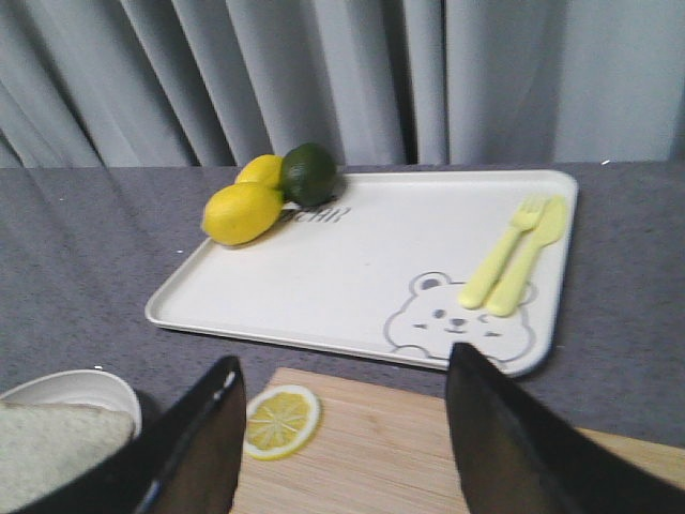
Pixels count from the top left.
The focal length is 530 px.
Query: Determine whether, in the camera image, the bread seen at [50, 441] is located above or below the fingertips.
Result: below
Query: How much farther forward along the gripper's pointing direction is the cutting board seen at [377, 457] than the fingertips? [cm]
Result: approximately 16.5 cm
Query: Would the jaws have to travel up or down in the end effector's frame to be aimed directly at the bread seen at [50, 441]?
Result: down
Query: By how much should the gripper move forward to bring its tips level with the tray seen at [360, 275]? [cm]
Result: approximately 36.1 cm
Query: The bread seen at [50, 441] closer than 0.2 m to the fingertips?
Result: no
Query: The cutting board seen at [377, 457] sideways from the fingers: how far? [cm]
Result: 2.0 cm to the right
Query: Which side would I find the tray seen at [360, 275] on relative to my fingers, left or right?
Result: right
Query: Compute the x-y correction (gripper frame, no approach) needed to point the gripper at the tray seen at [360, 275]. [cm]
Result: 1.4 cm to the right, then 13.3 cm down
